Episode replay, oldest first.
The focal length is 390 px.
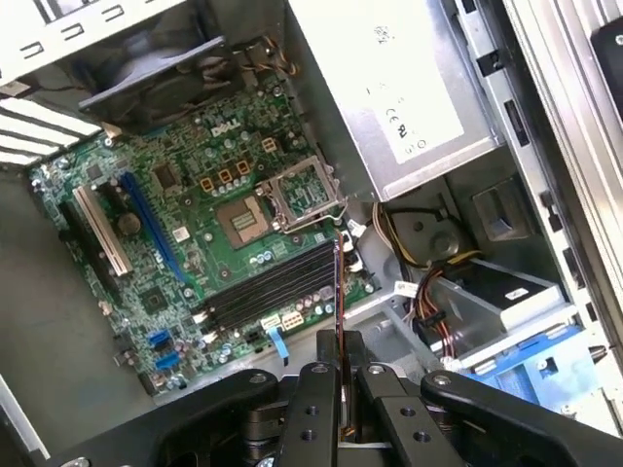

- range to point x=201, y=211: 0.36m
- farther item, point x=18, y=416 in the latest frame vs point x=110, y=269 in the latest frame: point x=110, y=269 in the latest frame
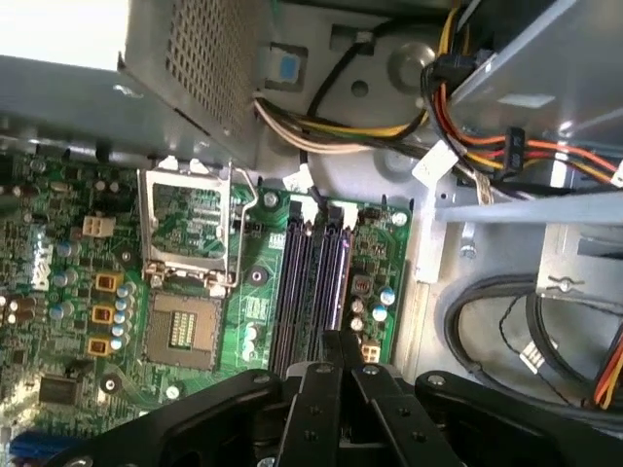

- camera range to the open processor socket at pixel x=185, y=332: 0.22m
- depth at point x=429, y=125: 0.21m
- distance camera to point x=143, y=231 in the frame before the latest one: 0.36m
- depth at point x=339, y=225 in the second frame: 0.20m
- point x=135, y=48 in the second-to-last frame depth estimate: 0.21m
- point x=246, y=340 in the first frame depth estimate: 0.37m
